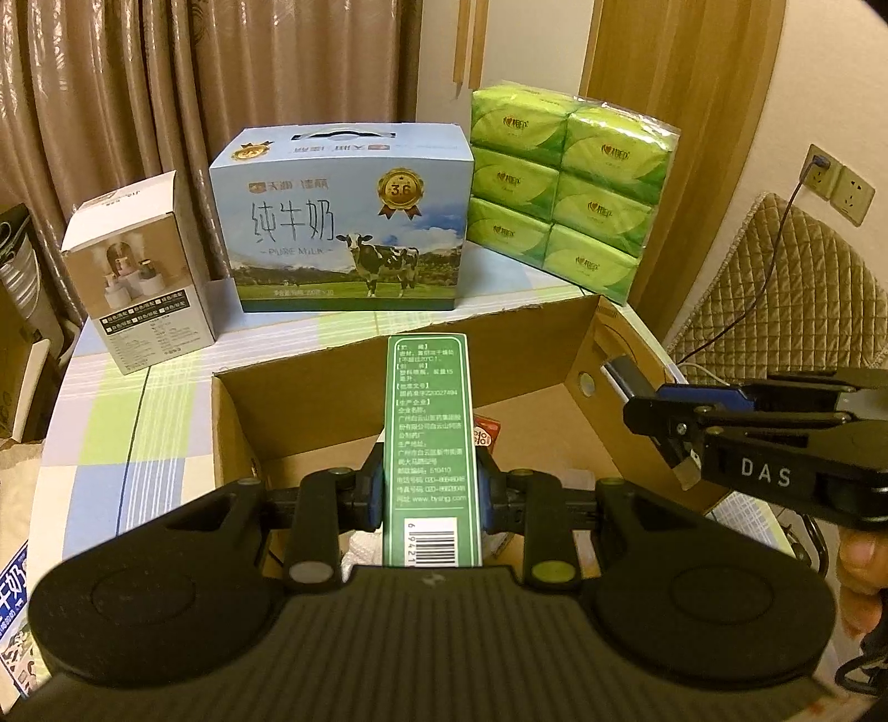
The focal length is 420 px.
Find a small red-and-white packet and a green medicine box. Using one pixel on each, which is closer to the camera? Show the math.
Small red-and-white packet: pixel (487, 432), depth ≈ 38.8 cm
Green medicine box: pixel (428, 445), depth ≈ 12.9 cm
Depths: 12.9 < 38.8
Answer: green medicine box
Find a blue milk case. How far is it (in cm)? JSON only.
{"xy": [350, 222], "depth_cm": 41.6}
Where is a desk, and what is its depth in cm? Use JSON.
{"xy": [134, 417], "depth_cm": 36.8}
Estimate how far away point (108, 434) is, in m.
0.347
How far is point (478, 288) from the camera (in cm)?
55.4
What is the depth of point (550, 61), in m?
0.509
